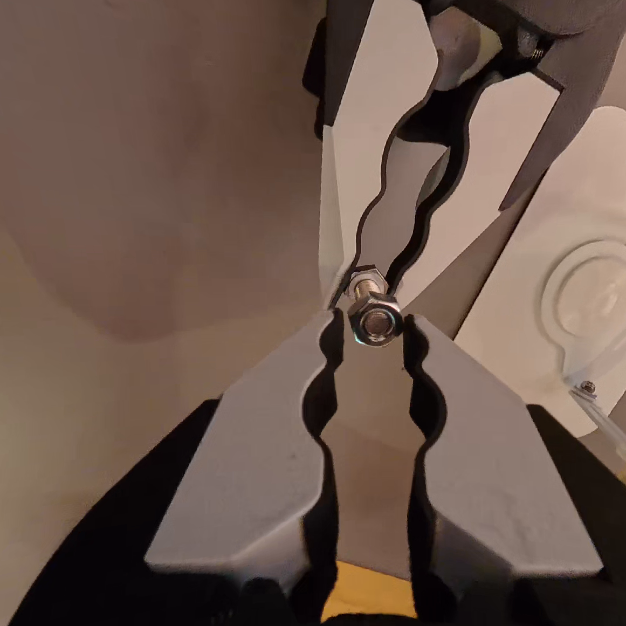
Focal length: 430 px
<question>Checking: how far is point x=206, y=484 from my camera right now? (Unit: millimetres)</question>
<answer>about 76 millimetres</answer>
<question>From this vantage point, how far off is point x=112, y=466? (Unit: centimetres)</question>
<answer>about 33.9 centimetres</answer>
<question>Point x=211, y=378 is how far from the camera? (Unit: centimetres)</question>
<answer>about 32.4 centimetres</answer>
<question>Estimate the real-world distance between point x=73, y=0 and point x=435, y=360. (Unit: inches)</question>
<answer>about 11.0 inches</answer>
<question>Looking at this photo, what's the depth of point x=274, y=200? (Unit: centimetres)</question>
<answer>about 29.5 centimetres</answer>
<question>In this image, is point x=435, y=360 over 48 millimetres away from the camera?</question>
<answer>yes</answer>
